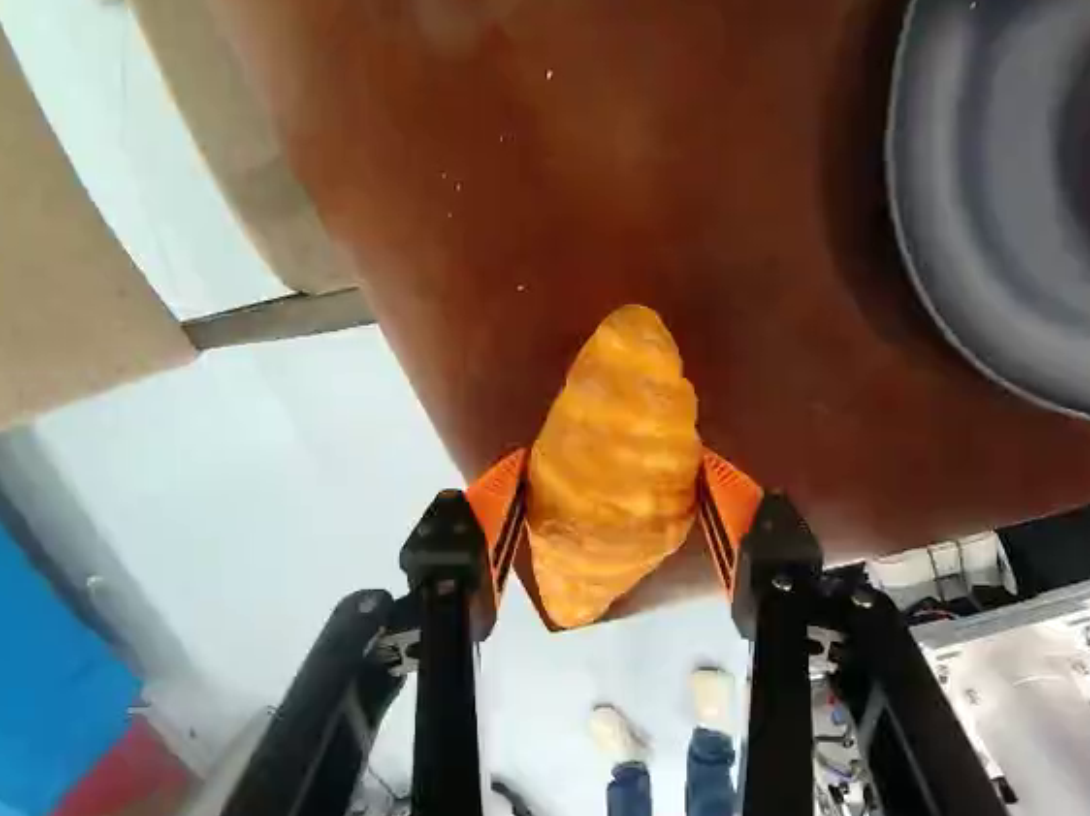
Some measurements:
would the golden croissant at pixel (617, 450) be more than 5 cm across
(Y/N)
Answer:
Y
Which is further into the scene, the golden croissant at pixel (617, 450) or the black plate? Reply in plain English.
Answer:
Between the golden croissant at pixel (617, 450) and the black plate, the object deeper in the scene is the black plate.
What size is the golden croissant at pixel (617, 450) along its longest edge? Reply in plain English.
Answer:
The actual length of the golden croissant at pixel (617, 450) is close to 11.5 cm.
